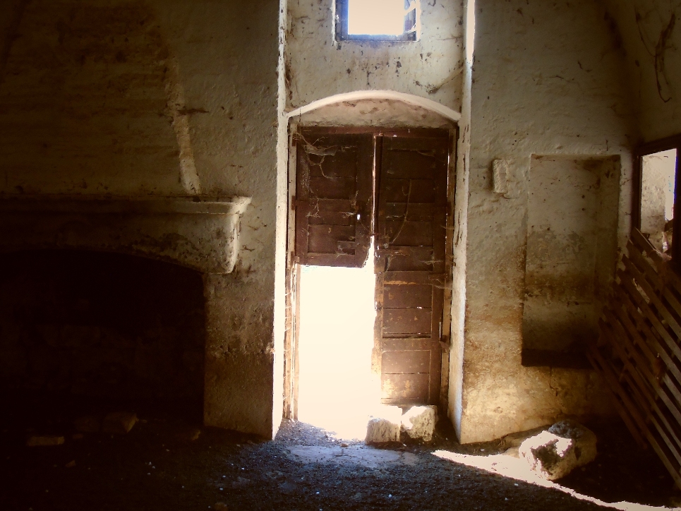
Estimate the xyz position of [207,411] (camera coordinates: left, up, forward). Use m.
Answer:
(1.09, -1.27, 3.92)

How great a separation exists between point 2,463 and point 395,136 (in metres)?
3.98

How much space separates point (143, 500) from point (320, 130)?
3193mm

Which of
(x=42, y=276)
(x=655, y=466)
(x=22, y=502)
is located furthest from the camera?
(x=42, y=276)

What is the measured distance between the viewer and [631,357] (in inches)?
151

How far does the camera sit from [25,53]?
12.1 feet

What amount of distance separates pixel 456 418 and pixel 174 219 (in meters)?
2.87

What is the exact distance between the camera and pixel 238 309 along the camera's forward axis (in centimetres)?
383

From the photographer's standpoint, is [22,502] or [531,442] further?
[531,442]

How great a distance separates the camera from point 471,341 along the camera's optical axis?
4040 millimetres

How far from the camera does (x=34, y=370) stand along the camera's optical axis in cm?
442

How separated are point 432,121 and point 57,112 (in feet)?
10.2

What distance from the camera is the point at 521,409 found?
4112 mm

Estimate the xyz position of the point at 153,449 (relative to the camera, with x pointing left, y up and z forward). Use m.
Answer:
(1.43, -1.48, 3.63)

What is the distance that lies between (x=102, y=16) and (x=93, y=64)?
372 millimetres

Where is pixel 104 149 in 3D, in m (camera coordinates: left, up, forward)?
(1.84, 0.82, 3.68)

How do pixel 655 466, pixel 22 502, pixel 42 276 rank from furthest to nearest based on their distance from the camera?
1. pixel 42 276
2. pixel 655 466
3. pixel 22 502

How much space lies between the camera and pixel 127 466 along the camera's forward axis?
3.40 metres

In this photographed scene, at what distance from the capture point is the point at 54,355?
14.5 ft

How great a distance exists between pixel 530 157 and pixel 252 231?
2270 mm

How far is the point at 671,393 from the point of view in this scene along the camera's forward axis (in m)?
3.60

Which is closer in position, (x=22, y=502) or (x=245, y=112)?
(x=22, y=502)

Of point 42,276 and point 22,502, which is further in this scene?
point 42,276
